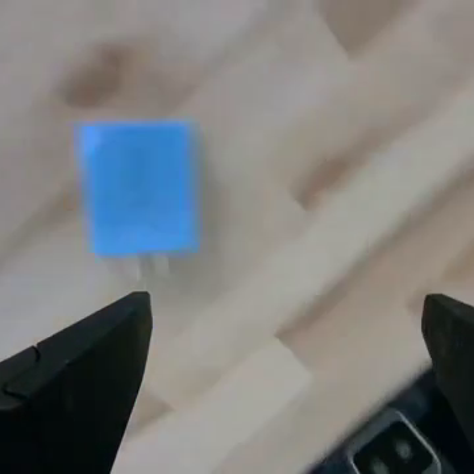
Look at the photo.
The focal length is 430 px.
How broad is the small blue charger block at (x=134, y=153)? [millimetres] 46 mm, roughly.
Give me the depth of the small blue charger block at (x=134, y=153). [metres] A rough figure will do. Its depth is about 0.17 m.
